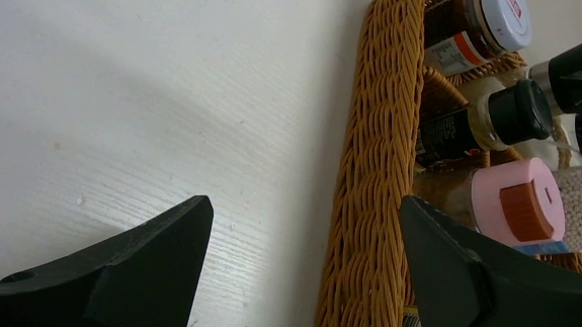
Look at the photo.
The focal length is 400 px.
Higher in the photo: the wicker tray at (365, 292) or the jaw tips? The jaw tips.
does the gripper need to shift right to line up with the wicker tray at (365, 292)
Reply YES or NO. YES.
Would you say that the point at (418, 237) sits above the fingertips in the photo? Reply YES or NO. NO.
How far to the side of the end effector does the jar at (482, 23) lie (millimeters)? right: 127
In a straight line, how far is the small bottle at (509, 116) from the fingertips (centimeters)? 16.6
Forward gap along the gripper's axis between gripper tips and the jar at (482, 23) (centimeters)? 17.8
